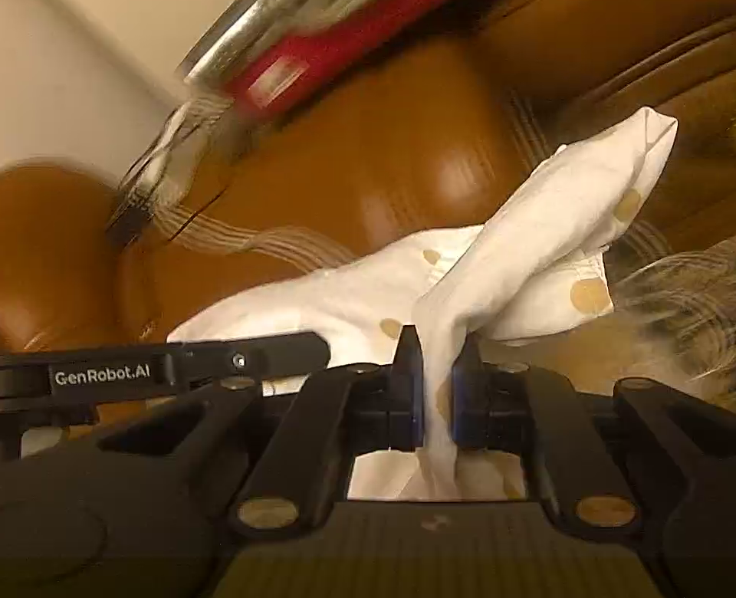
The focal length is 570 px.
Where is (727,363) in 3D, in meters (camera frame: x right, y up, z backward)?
(0.475, -0.099, -0.654)

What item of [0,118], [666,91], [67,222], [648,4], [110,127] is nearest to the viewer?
[648,4]

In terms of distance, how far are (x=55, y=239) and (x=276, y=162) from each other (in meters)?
0.42

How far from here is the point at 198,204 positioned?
2.244 ft

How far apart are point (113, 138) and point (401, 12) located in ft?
4.23

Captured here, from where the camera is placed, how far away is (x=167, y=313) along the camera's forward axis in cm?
65.2

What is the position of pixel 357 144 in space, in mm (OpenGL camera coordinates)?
(-12, 152, -551)

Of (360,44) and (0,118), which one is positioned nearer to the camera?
(360,44)

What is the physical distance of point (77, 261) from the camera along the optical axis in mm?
788

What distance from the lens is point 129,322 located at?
2.363 ft

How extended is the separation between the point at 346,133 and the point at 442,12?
169 millimetres

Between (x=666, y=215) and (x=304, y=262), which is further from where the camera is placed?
(x=666, y=215)

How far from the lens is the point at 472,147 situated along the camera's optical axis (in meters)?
0.51

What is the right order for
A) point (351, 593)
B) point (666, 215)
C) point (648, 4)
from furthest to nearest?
point (666, 215) → point (648, 4) → point (351, 593)

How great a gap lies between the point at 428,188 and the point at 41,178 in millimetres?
729

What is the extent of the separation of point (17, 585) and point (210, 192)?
670 millimetres

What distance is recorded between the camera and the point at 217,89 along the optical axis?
608 millimetres

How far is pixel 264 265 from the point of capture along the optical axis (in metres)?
0.56

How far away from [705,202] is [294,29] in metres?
0.55

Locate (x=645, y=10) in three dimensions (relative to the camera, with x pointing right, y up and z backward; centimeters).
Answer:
(25.0, 26.3, -43.0)

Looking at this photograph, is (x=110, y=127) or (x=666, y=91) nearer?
(x=666, y=91)

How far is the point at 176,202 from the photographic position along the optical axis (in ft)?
2.35

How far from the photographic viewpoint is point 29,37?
4.360ft
